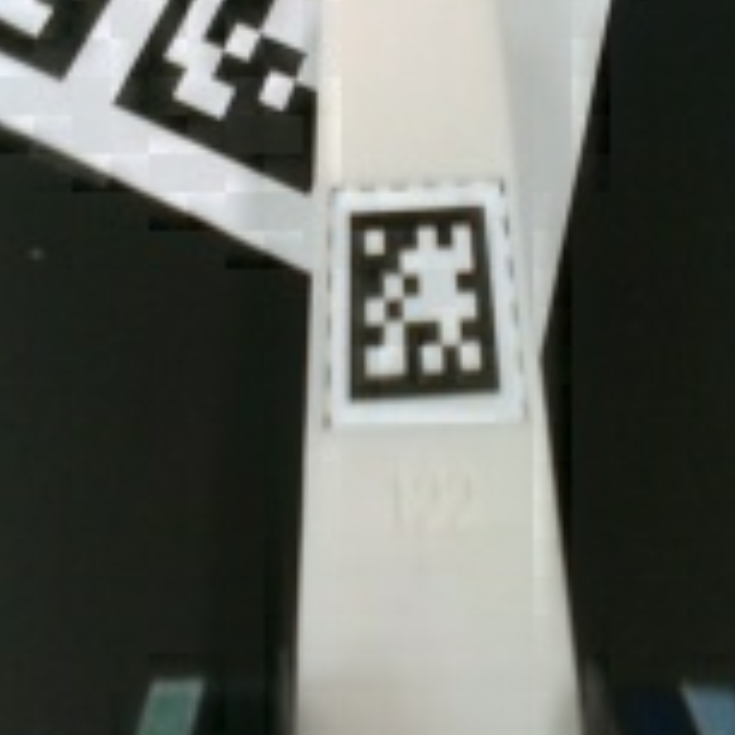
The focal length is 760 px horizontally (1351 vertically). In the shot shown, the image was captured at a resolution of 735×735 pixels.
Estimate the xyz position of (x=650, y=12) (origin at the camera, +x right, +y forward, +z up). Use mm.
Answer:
(66, 174, 46)

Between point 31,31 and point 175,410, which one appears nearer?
point 175,410

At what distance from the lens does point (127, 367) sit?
142 mm

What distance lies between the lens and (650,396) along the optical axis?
133 millimetres

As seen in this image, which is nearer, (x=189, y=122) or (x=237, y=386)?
(x=237, y=386)

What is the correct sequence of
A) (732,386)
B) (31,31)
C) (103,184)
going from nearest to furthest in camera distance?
(732,386) → (103,184) → (31,31)

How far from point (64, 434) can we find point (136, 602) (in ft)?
0.084

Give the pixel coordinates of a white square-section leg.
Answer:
(429,434)

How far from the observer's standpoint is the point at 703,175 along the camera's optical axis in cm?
15.3

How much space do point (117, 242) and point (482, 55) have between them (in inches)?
3.12

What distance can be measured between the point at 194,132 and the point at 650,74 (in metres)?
0.100

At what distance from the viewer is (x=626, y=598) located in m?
0.119

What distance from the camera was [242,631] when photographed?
4.75 inches

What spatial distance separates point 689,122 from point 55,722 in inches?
5.37

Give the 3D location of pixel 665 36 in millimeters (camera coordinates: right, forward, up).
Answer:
(68, 170, 42)

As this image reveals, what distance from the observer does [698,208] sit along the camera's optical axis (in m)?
0.150

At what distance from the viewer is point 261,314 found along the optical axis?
0.145 meters

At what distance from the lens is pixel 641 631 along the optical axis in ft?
0.383
